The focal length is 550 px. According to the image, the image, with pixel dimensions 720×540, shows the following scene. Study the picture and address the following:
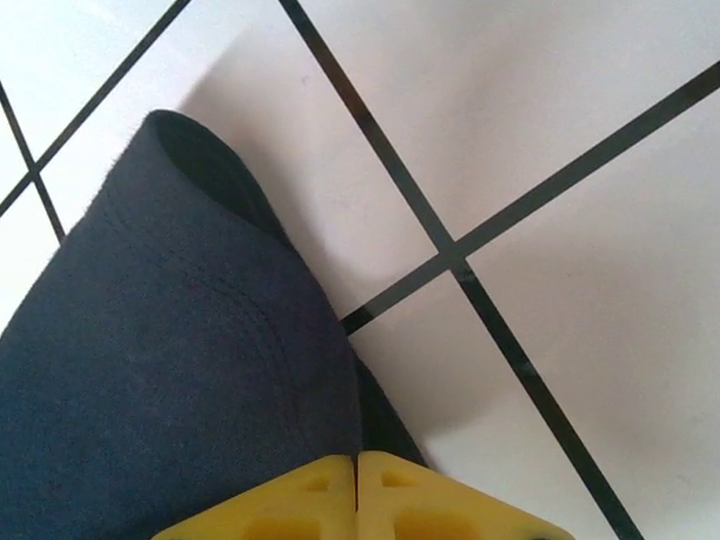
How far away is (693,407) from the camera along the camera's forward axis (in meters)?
0.095

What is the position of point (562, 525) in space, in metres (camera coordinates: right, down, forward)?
(0.039, 0.049, 0.104)

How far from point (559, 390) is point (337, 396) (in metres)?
0.044

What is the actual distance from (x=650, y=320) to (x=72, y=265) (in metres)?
0.129

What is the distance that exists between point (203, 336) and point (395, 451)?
0.050 metres

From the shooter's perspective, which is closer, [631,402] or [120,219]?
[631,402]

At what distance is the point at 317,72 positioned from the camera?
129 millimetres

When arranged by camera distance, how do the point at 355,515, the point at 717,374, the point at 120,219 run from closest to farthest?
the point at 355,515 → the point at 717,374 → the point at 120,219

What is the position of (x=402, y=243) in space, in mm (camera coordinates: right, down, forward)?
(9, -6, 119)

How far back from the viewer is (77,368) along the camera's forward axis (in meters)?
0.135

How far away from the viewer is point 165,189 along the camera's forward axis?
123mm

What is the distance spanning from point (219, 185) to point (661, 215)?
0.304 feet

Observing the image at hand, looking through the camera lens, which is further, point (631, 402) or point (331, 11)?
point (331, 11)

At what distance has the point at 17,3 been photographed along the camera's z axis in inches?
7.03

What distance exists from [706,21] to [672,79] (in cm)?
1.1

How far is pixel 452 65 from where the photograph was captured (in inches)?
4.55

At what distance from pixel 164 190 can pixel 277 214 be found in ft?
0.088

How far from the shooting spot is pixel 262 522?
68mm

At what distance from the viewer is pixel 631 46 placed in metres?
0.101

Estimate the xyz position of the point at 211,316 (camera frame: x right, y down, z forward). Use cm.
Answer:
(-3.3, 1.0, 12.0)

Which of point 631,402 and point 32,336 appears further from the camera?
point 32,336

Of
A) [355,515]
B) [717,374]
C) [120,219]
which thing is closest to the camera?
[355,515]

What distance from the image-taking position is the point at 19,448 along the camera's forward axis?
0.146 meters
